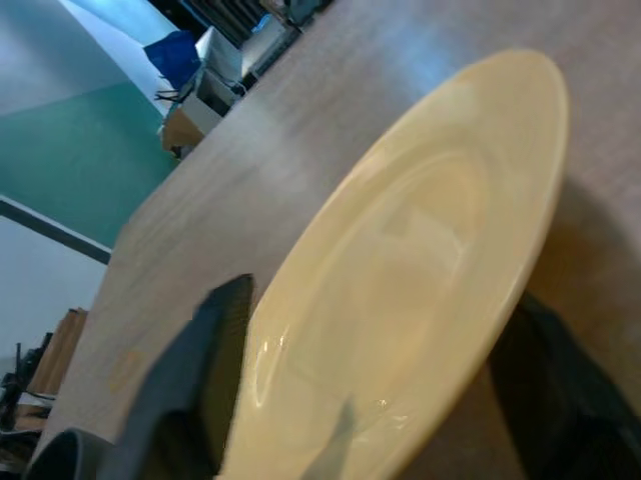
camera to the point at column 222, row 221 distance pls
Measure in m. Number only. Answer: 0.394
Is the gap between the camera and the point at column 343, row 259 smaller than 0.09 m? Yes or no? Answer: no
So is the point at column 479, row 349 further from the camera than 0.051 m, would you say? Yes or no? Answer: yes
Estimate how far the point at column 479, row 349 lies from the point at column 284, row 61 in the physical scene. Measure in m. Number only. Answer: 0.571
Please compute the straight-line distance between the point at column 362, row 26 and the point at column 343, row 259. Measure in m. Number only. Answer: 0.309
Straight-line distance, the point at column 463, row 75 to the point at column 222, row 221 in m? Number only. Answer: 0.287
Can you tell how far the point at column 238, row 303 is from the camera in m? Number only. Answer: 0.095
